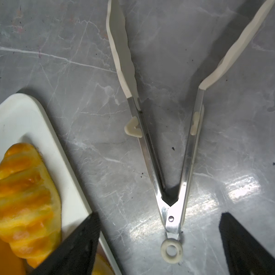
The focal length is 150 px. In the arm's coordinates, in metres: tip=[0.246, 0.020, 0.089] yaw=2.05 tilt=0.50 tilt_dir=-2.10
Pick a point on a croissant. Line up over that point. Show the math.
Croissant: pixel (23, 198)
Where the gripper would land: (176, 177)
Offset right in the image: about -0.164 m
Offset up in the image: about -0.021 m
Image right, in the arm's axes = (cos(yaw), sin(yaw)) = (cos(2.05), sin(2.05)) = (-0.461, 0.887)
Image up, in the arm's axes = (-sin(yaw), cos(yaw)) = (-0.887, -0.461)
Move = offset right * image right + offset up * image up = -0.164 * (-0.461, 0.887) + (-0.021) * (-0.887, -0.461) = (0.094, -0.136) m
New position = tip + move = (0.246, 0.020) + (0.094, -0.136) = (0.340, -0.116) m
Distance to move = sqrt(0.094^2 + (-0.136)^2) = 0.165 m
Lined up already (within 0.02 m)? 0.165 >= 0.02, so no
